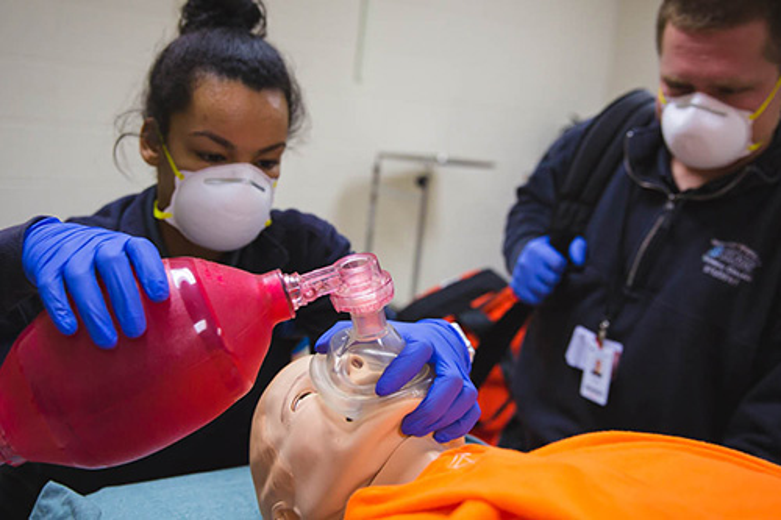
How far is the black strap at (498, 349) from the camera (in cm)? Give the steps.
Edge pixels: (520, 301), (471, 380)
True span: about 27.8 cm
Span in pixels = sqrt((520 - 471)^2 + (380 - 301)^2) = 93 px
Focal length: about 590 px
Depth = focal length * true span / span in pixels = 590 * 27.8 / 93 = 176.4 cm
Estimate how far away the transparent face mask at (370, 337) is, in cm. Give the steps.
Edge pixels: (336, 262), (396, 400)
True span: about 21.1 cm
Span in pixels = sqrt((396 - 336)^2 + (400 - 262)^2) = 150 px
Depth = focal length * true span / span in pixels = 590 * 21.1 / 150 = 83.0 cm
